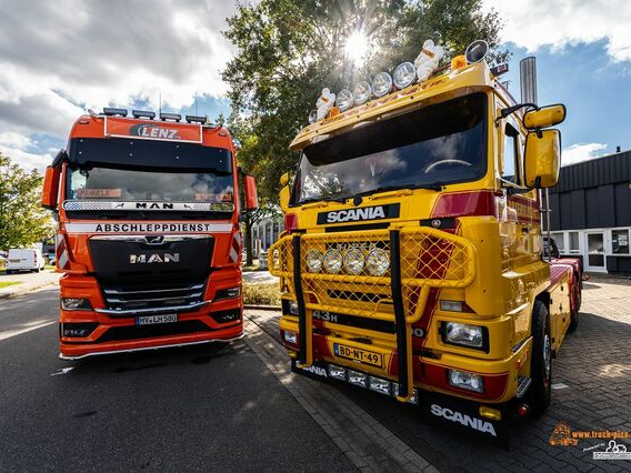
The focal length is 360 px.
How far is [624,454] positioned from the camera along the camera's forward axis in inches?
110

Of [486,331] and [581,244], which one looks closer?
[486,331]

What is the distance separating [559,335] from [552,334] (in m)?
0.72

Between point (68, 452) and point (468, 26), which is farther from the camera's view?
point (468, 26)

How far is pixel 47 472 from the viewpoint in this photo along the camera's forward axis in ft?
8.98

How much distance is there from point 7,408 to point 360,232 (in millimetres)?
4207

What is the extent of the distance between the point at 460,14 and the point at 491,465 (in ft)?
39.2

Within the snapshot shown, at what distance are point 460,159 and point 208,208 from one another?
3.67m

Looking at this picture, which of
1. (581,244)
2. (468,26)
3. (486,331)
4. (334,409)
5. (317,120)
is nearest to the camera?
(486,331)

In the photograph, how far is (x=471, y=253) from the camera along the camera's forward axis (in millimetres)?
2397

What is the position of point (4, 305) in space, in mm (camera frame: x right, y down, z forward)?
(-9859, 2204, 11494)

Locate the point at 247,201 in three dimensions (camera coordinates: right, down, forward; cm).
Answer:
(-114, -58, 604)

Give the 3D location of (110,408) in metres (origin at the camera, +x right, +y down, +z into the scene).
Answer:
(-2.17, 1.81, 3.83)

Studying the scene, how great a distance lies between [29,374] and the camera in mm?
4894

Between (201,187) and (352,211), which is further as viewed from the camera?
(201,187)

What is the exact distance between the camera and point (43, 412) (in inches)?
148

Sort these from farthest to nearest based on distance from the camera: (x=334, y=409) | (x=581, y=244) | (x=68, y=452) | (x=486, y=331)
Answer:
(x=581, y=244)
(x=334, y=409)
(x=68, y=452)
(x=486, y=331)

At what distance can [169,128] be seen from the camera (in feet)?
18.2

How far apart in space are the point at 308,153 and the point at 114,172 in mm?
2916

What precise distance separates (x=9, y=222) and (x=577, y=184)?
3785 centimetres

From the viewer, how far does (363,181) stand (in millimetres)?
3423

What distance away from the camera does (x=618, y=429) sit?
315cm

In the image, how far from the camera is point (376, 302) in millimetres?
2986
